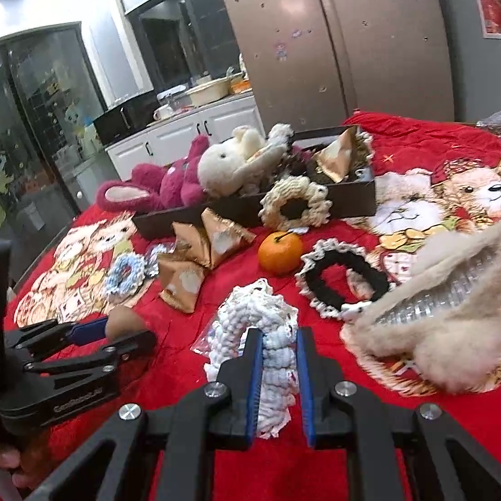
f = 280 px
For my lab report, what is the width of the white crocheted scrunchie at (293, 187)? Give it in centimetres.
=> roughly 6.3 centimeters
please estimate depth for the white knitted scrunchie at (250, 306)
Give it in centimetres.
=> roughly 12.9 centimeters
